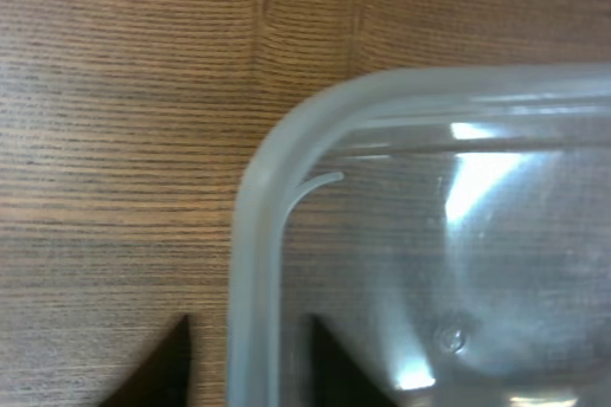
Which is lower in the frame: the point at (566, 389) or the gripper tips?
The point at (566, 389)
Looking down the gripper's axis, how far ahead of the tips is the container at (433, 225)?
Around 2.5 inches
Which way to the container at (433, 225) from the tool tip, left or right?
Right
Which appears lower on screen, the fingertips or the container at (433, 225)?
The fingertips
